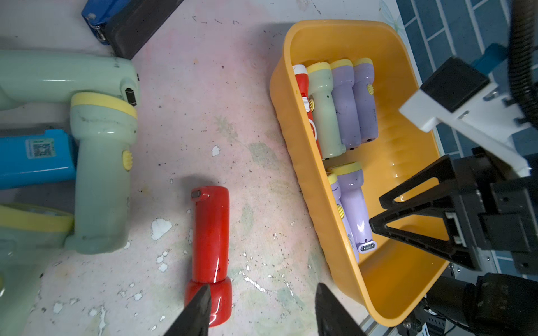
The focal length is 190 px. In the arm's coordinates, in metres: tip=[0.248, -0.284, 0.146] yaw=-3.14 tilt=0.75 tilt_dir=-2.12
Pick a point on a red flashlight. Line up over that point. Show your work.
Red flashlight: at (210, 232)
Where the gripper would land: (218, 250)
Gap right in the picture: about -0.009 m
Gap up in the picture: about 0.015 m
Picture right, in the arm's axes = (cos(yaw), sin(yaw)) = (cos(-3.14), sin(-3.14)) = (-1.000, -0.002)
Picture up, in the arm's axes = (-sin(yaw), cos(yaw)) = (0.002, -1.000)
Move = gap right * picture right + gap up * picture up = -0.009 * (-1.000, -0.002) + 0.015 * (0.002, -1.000) = (0.009, -0.015) m
Goal = tip + move = (0.248, -0.284) + (0.009, -0.015) = (0.257, -0.299) m
Length of the move = sqrt(0.009^2 + (-0.015)^2) = 0.017 m
Lined up already (within 0.02 m)? 0.017 < 0.02, so yes
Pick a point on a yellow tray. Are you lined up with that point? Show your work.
Yellow tray: at (407, 139)
Where the gripper would land: (218, 250)
Gap right in the picture: about 0.323 m
Gap up in the picture: about 0.149 m
Picture right, in the arm's axes = (cos(yaw), sin(yaw)) = (cos(-3.14), sin(-3.14)) = (-1.000, -0.002)
Picture up, in the arm's axes = (-sin(yaw), cos(yaw)) = (0.002, -1.000)
Move = gap right * picture right + gap up * picture up = 0.323 * (-1.000, -0.002) + 0.149 * (0.002, -1.000) = (-0.323, -0.150) m
Goal = tip + move = (0.248, -0.284) + (-0.323, -0.150) = (-0.075, -0.434) m
Length of the move = sqrt((-0.323)^2 + (-0.150)^2) = 0.356 m
Lined up (within 0.02 m)? 0.356 >= 0.02, so no
